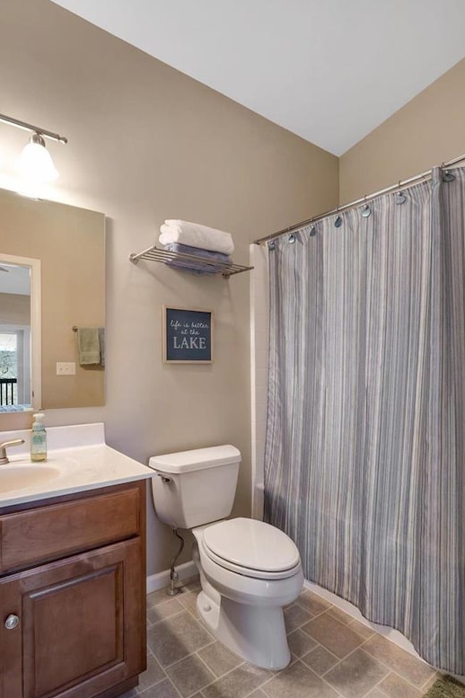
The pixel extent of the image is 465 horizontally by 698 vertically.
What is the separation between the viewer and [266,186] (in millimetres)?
2267

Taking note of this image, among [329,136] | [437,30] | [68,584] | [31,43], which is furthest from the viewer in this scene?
[329,136]

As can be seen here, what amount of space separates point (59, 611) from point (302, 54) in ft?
8.36

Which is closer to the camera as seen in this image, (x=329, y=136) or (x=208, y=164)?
(x=208, y=164)

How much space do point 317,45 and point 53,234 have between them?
1556mm

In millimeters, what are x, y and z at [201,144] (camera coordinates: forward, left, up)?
(2003, 167, 1082)

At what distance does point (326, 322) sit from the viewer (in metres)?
1.82

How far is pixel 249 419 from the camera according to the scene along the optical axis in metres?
2.15

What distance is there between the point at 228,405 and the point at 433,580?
3.92 ft

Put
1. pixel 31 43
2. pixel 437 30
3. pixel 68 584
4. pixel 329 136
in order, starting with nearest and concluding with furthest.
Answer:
pixel 68 584, pixel 31 43, pixel 437 30, pixel 329 136

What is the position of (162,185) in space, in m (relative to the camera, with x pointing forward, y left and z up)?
(1.86, 0.35, 0.81)

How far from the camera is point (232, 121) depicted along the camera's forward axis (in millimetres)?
2124

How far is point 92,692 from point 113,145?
211 centimetres

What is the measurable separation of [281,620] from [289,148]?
2542 mm

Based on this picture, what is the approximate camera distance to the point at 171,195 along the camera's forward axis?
74.2 inches

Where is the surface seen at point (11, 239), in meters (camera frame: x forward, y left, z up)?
(1.42, 0.86, 0.42)

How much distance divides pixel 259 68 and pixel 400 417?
1.85 m

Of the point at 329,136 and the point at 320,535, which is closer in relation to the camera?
the point at 320,535

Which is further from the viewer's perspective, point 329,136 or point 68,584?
point 329,136

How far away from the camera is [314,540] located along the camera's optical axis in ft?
5.86

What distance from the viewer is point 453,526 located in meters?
1.30

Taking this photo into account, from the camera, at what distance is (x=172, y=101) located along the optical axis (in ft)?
6.24

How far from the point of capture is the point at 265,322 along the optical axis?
2216 mm
